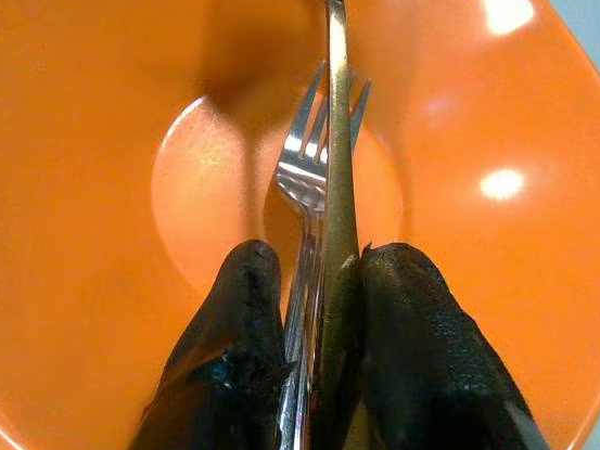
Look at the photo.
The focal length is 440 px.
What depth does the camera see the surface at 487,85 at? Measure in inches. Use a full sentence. Along the camera's viewing axis, the surface at 487,85 is 6.0in out.
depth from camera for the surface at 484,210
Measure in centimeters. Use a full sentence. The distance between the lens and the surface at 484,210 is 15.2cm.
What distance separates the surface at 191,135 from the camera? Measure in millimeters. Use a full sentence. In this image, the depth of the surface at 191,135 is roughly 145mm.
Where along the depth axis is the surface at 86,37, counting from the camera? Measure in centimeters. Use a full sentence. The surface at 86,37 has a depth from the camera of 11.5cm.
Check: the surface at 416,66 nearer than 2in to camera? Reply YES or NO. NO
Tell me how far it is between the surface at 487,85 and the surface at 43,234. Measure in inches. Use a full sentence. A string stretched from the surface at 487,85 to the surface at 43,234 would measure 5.7in.
